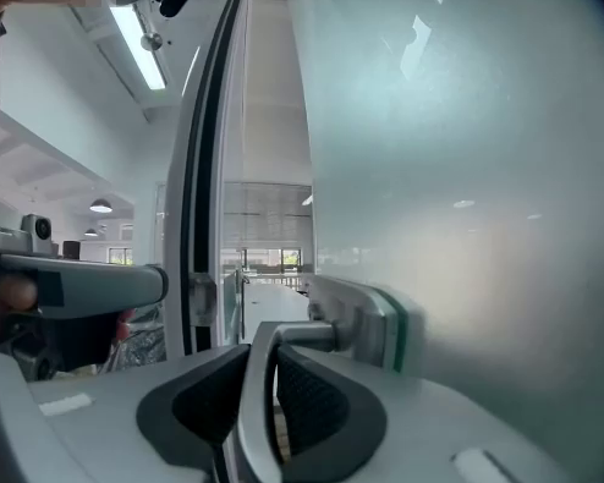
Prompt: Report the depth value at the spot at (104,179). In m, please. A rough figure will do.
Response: ~1.78 m

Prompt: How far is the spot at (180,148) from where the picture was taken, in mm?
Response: ~213 mm

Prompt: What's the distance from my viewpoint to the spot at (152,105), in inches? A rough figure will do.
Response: ~89 in

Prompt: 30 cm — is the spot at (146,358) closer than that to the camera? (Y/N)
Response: N

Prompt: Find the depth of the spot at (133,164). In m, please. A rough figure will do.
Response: ~2.40 m

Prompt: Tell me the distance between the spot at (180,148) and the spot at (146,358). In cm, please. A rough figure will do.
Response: ~106 cm

